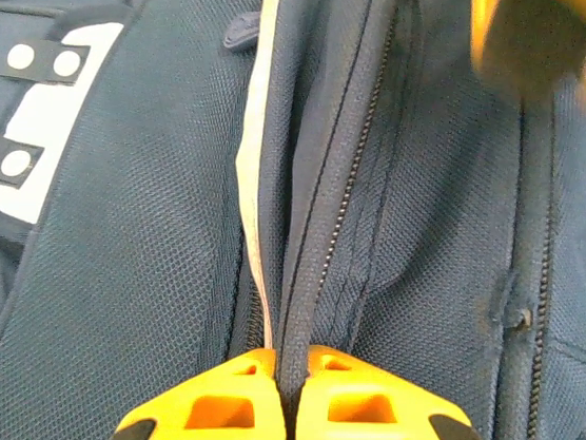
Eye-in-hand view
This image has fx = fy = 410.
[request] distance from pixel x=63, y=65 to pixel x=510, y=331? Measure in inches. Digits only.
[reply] 9.2
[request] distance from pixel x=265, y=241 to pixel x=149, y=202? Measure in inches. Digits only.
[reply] 2.4
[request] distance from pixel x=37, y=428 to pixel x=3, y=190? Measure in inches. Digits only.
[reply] 4.7
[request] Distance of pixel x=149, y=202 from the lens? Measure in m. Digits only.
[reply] 0.147
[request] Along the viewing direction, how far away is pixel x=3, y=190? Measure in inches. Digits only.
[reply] 7.6
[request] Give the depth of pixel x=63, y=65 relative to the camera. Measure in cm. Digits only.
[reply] 21.2
